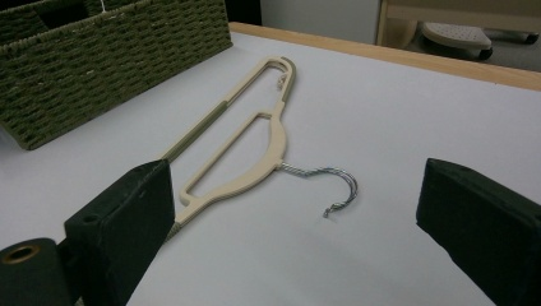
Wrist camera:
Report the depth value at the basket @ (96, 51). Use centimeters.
about 36.9 cm
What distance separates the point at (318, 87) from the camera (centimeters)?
about 39.0 cm
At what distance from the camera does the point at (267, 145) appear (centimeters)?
about 31.1 cm
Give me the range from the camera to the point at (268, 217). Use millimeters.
about 242 mm
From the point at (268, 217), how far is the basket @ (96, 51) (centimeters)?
about 32.7 cm
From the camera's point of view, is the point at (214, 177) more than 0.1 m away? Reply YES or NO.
YES
